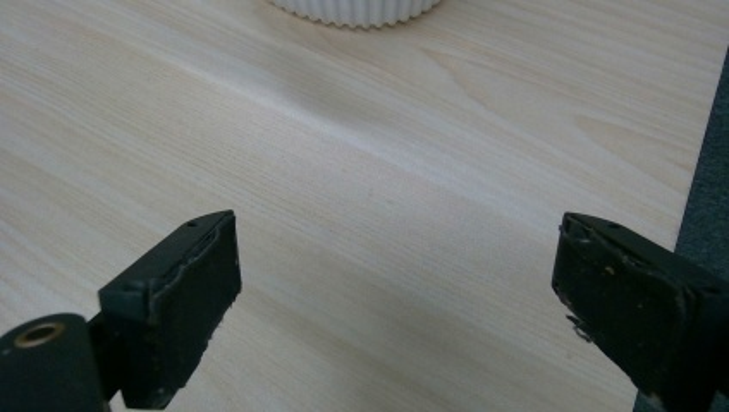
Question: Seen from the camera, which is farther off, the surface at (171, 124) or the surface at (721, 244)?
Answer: surface at (721, 244)

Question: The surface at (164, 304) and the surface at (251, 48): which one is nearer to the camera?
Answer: surface at (164, 304)

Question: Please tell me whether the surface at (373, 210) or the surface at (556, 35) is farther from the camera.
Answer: surface at (556, 35)

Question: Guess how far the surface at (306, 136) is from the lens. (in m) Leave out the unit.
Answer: 0.19

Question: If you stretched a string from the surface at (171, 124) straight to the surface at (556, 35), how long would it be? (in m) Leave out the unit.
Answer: 0.21

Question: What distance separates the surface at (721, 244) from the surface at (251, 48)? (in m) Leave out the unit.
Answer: 0.89

